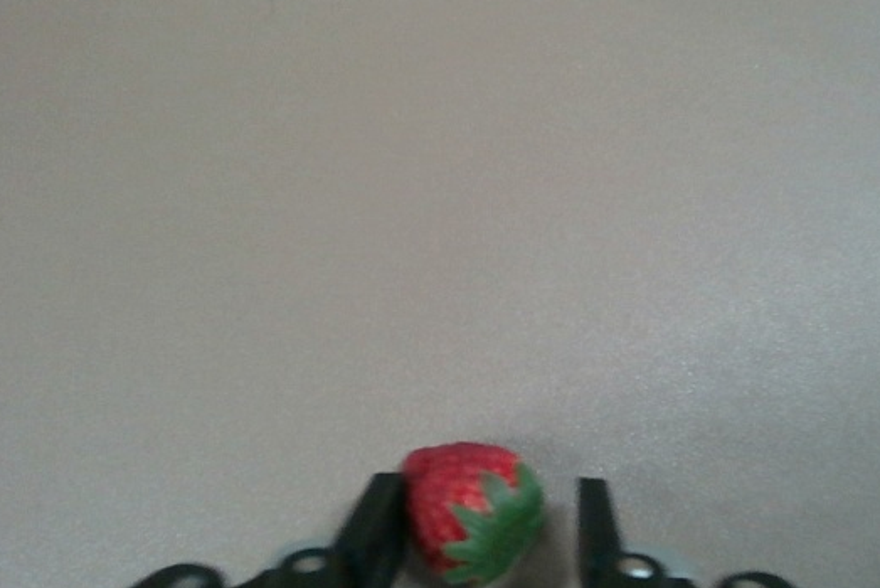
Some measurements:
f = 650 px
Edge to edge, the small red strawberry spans 1.2 inches.
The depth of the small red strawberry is 5.6 inches.
